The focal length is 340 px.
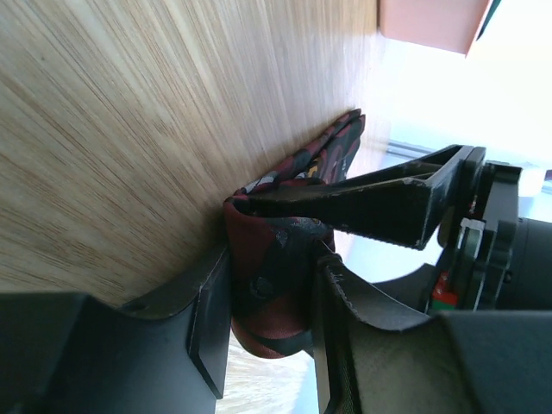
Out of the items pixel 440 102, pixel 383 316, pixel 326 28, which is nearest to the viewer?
pixel 383 316

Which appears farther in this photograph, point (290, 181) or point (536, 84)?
point (536, 84)

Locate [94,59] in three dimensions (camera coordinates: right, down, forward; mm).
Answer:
(-38, -31, 70)

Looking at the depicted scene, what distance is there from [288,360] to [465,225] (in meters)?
0.35

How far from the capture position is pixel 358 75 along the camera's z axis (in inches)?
11.77

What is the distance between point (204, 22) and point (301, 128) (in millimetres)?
111

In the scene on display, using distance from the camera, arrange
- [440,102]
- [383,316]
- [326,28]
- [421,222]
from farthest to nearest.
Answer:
[440,102], [326,28], [421,222], [383,316]

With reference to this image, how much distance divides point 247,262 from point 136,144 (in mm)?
56

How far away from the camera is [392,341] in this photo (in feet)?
0.15

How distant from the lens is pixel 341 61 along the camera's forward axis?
23.8cm

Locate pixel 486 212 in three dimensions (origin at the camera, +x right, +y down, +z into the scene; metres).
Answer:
(0.072, 0.002, 0.116)

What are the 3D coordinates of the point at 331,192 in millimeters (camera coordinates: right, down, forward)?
(21, -5, 130)

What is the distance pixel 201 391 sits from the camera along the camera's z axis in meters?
0.08

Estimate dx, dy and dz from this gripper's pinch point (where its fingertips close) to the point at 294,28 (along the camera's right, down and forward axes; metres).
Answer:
(0.011, -0.099, 0.004)

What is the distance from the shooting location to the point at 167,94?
0.09m

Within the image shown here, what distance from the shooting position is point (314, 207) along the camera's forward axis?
133 millimetres

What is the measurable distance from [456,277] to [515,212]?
3.2 centimetres

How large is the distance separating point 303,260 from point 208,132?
0.06 meters

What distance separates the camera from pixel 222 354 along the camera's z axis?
10.7cm

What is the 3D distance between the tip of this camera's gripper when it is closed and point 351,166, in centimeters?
28.4

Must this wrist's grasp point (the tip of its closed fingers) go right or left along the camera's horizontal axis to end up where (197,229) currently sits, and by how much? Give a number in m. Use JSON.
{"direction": "left", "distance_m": 0.027}

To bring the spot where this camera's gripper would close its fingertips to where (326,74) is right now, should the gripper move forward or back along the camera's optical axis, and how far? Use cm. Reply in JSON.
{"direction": "forward", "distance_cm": 6.6}

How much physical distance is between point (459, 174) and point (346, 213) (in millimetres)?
68

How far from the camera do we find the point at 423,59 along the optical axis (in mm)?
616

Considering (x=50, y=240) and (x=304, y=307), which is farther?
(x=304, y=307)

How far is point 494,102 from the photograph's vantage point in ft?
2.08

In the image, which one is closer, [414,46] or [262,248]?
[262,248]
